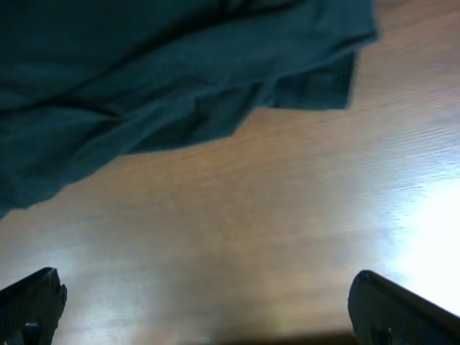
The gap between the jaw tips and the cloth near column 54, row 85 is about 30.9 centimetres.
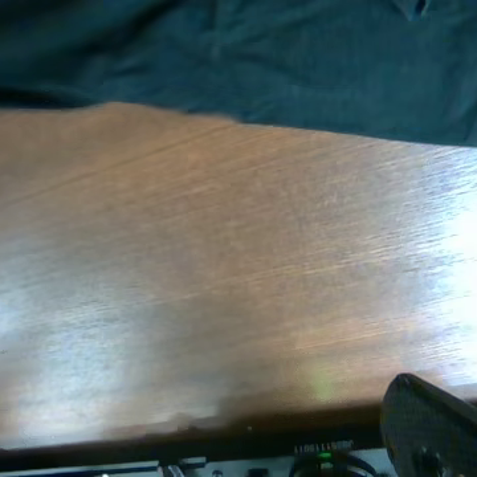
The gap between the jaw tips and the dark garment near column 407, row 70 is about 20.9 centimetres.
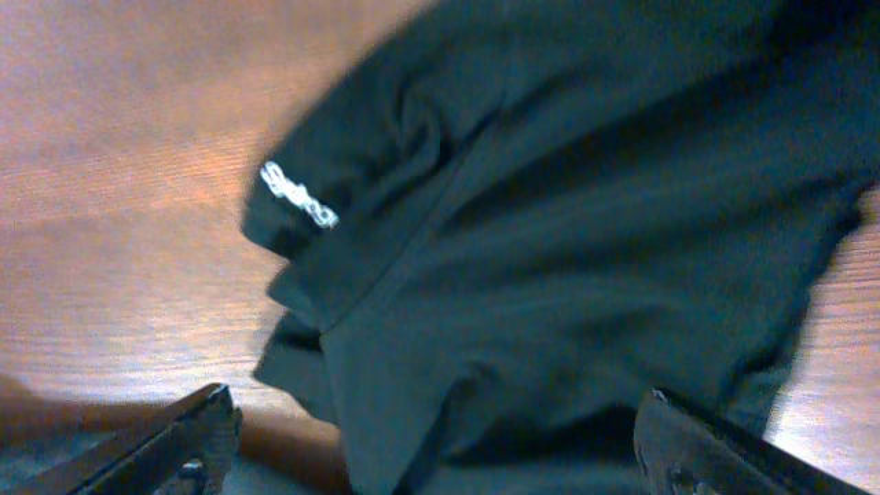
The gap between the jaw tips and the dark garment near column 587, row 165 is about 15.3 centimetres.
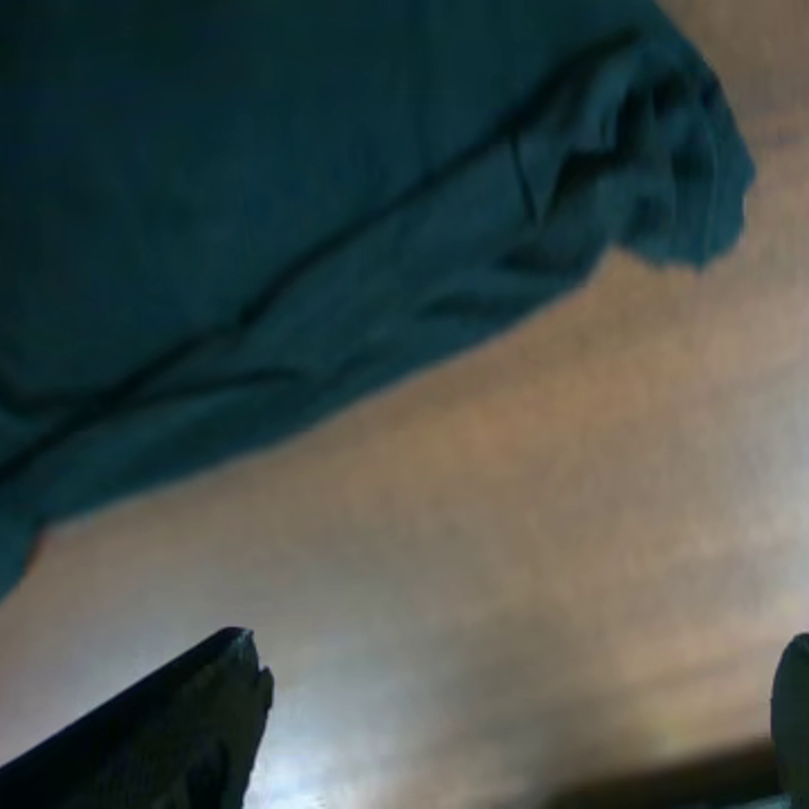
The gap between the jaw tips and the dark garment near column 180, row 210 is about 38.1 centimetres.
